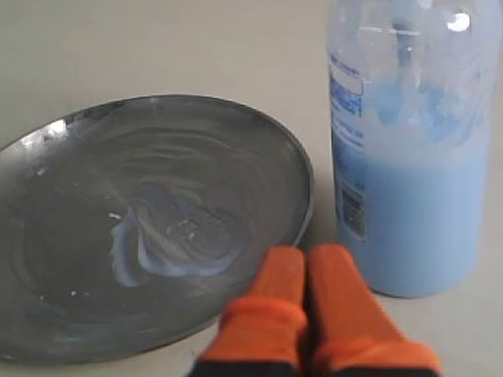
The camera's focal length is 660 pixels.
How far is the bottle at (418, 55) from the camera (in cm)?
32.6
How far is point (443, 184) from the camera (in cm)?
34.3
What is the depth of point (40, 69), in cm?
66.3
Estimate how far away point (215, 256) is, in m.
0.432
